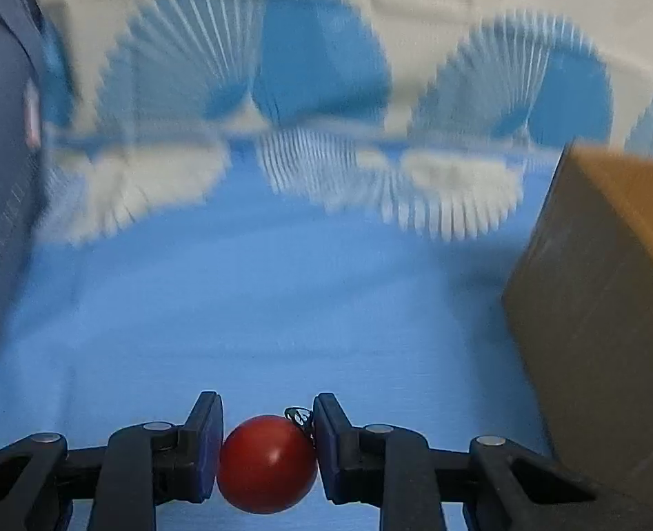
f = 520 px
I want the one farther from the camera, the spot at pixel column 308, row 382 or the spot at pixel column 483, row 172.
Answer: The spot at pixel column 483, row 172
What's the distance between the spot at pixel column 363, row 289 and the spot at pixel column 301, row 342? (Unit: centimetres)
Answer: Around 6.6cm
Say the depth of the spot at pixel column 474, row 472. (Unit: centimetres)
Answer: Around 9.2cm
Report the depth value at the spot at pixel column 449, row 34. (Unit: centimetres)
Answer: Around 45.6cm
Quick one: depth of the spot at pixel column 363, row 289? (Unit: centimetres)
Answer: Around 36.3cm
Can you tell how far the spot at pixel column 301, row 342 is from the camera? (Unit: centimetres)
Answer: Around 32.1cm
Estimate the distance from the camera to the spot at pixel column 631, row 431. (Unit: centimetres)
Answer: Around 22.0cm
